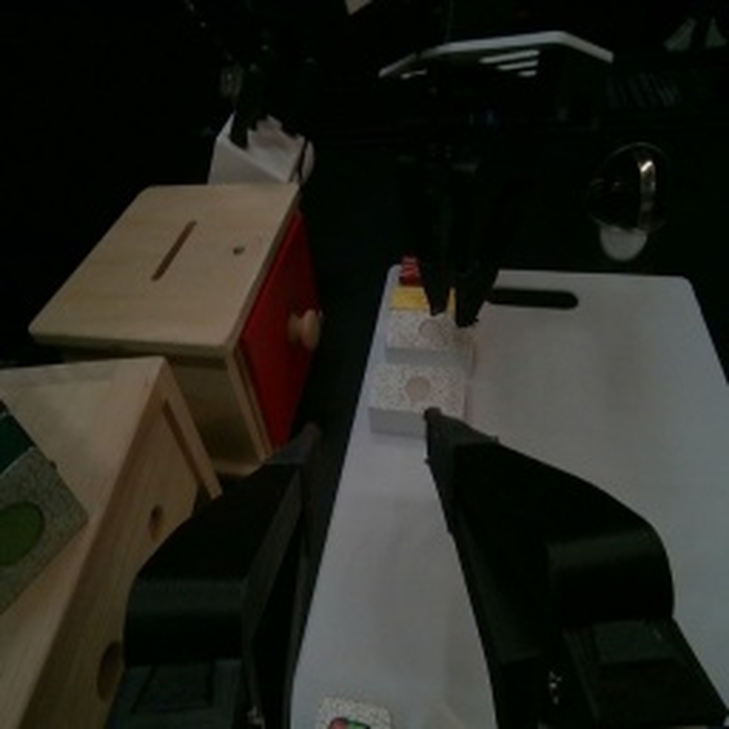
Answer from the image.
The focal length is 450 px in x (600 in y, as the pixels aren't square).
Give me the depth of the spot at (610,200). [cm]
42.1

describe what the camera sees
A dim workspace with black gripper fingers over a white board holding small speckled blocks, wooden boxes to the left, and another dark gripper near the blocks.

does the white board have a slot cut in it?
Yes, near its far edge.

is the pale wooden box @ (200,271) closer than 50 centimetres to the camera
Yep

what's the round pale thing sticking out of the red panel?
It's a wooden knob on the front of the box.

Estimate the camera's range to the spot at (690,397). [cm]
32.4

